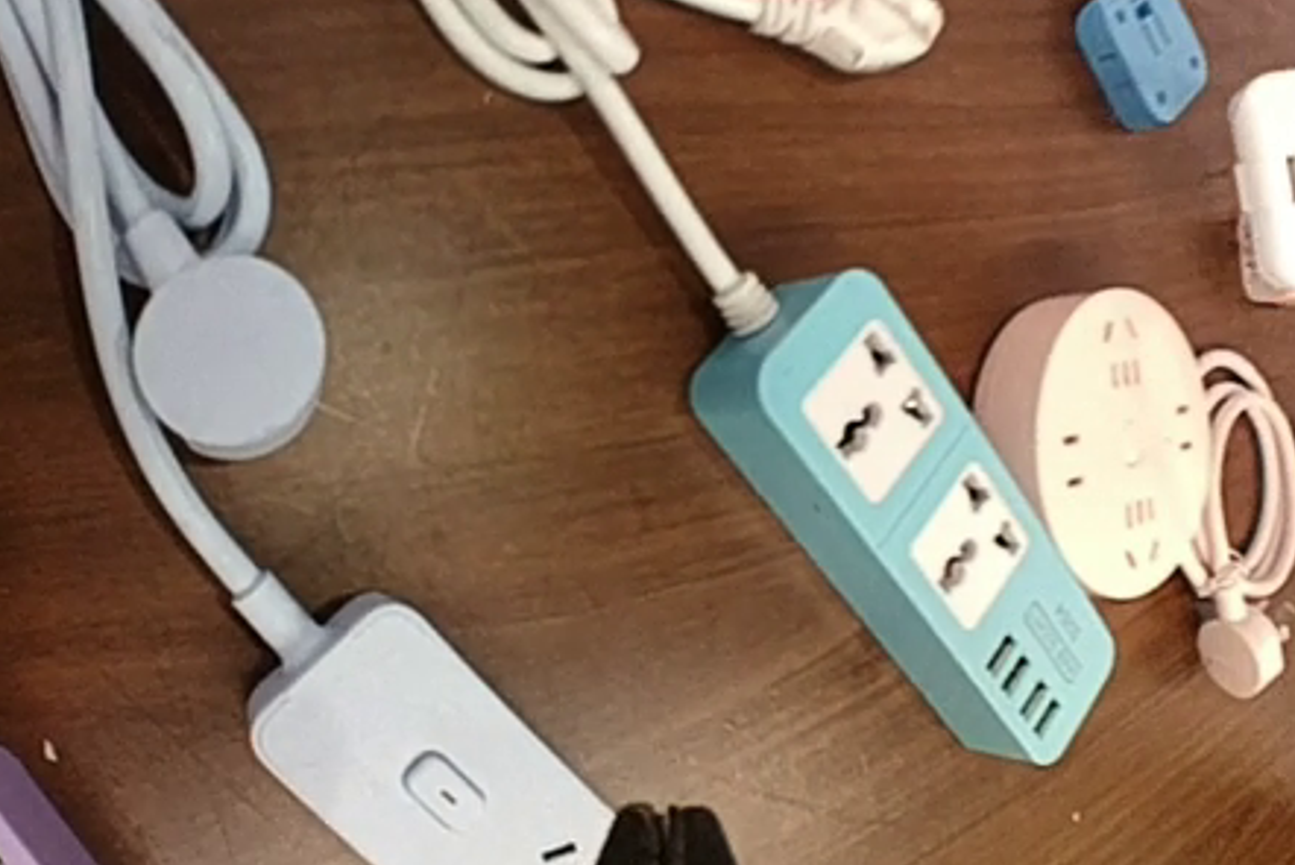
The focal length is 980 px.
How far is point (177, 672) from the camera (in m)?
0.184
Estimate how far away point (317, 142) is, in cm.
21.2
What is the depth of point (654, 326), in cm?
24.7
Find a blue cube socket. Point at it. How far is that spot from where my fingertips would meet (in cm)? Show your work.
Where the fingertips would meet: at (666, 846), depth ≈ 9.3 cm
Blue cube socket: at (827, 409), depth ≈ 23.1 cm
Ahead = object depth − fingertip depth = 23.1 − 9.3 = 13.8 cm
Right of the fingertips ≈ 4.0 cm
Down from the fingertips ≈ -3.6 cm
Straight-line distance = √(ahead² + right² + down²) = √(13.8² + 4.0² + (-3.6)²) = 14.8 cm
